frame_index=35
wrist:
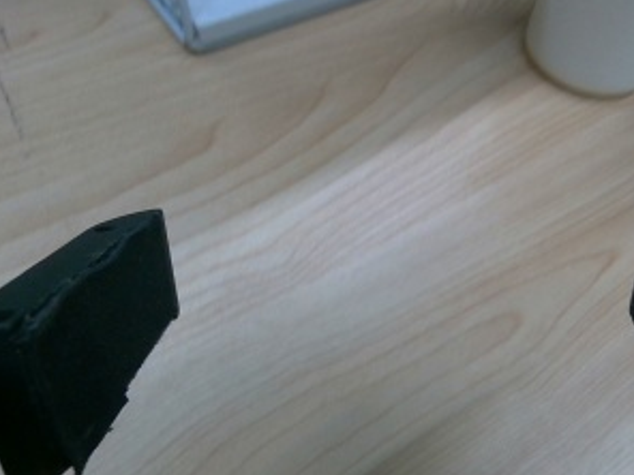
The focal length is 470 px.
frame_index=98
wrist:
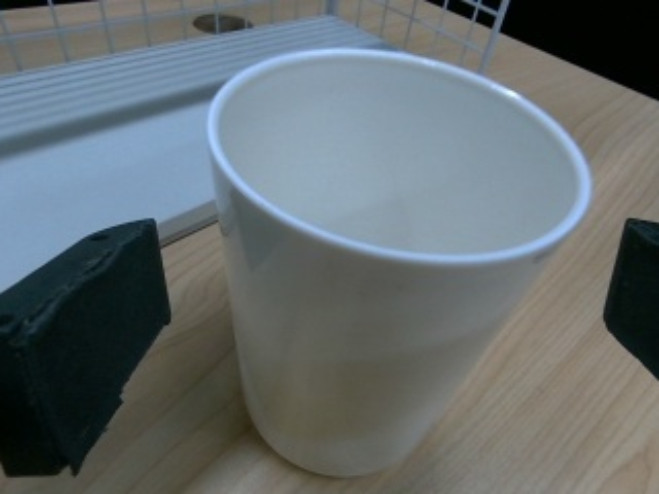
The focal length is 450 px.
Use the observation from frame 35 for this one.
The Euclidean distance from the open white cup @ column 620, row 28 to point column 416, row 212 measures 11.5 centimetres.
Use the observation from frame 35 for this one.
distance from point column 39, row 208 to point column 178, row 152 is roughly 5.3 centimetres
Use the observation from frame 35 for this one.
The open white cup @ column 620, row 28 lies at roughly 17.7 centimetres from the camera.
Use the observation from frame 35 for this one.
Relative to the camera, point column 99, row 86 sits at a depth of 21.4 centimetres.
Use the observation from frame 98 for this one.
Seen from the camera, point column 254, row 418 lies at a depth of 13.7 centimetres.
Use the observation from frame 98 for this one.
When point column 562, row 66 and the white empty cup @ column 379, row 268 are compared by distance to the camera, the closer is the white empty cup @ column 379, row 268.
